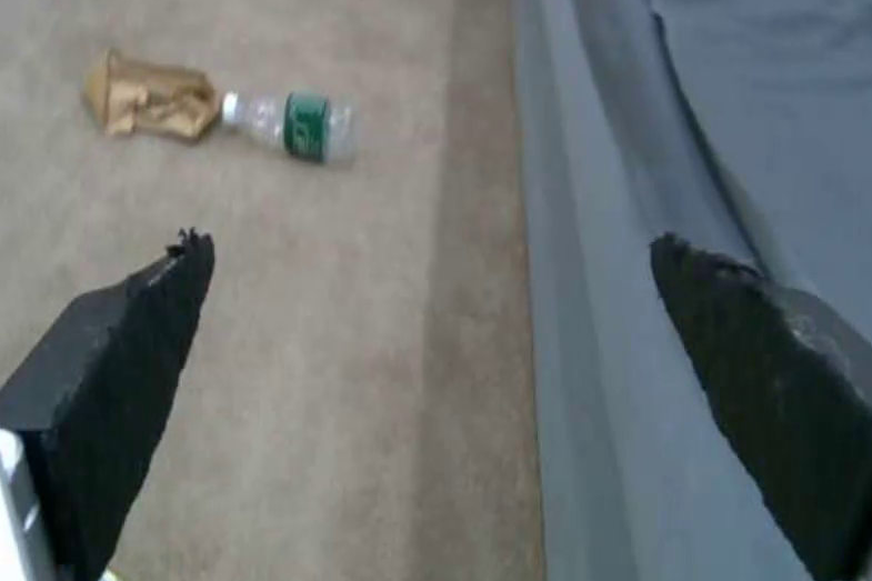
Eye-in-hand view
Looking at this photo, what's the depth of the small bottle in centimeters?
71.9 centimetres
Looking at this picture, how long is the brown paper bag in centimeters?
18.3 centimetres
Sanity check: how long is the small bottle really in centimeters?
18.4 centimetres
Camera distance of the brown paper bag in centimeters?
71.6 centimetres
Can you estimate how far the brown paper bag @ <129, 93> is from the small bottle @ <303, 123> in centimeters?
23.5 centimetres
